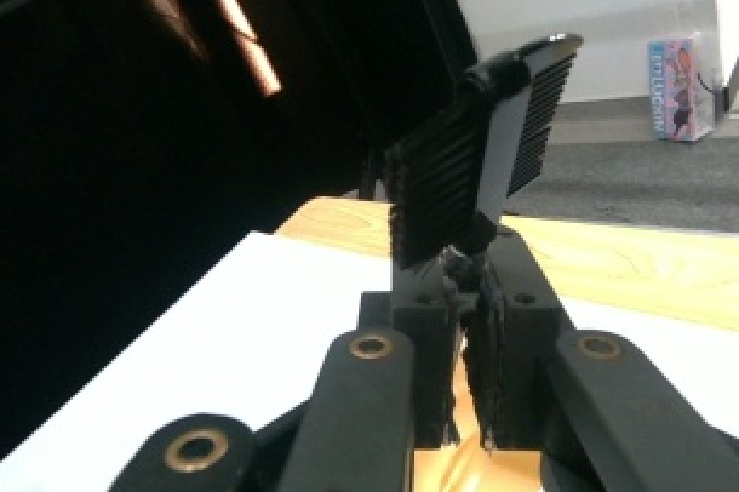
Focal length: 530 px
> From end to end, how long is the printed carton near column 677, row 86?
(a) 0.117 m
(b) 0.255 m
b
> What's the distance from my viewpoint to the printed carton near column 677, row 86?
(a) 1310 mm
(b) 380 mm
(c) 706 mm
a
